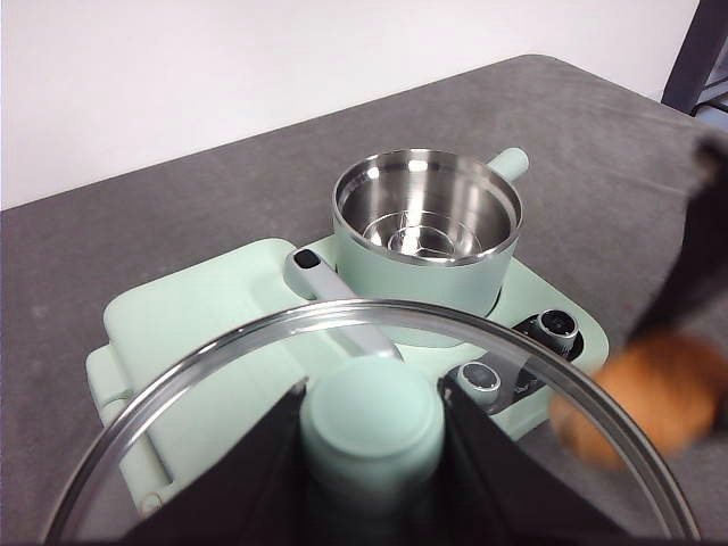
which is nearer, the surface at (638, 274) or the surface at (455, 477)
The surface at (455, 477)

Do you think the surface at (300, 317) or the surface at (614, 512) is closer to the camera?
The surface at (300, 317)

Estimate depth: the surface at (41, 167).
About 630 millimetres

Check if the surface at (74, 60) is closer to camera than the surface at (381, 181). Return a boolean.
False

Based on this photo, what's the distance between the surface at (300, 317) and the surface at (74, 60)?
About 586 millimetres

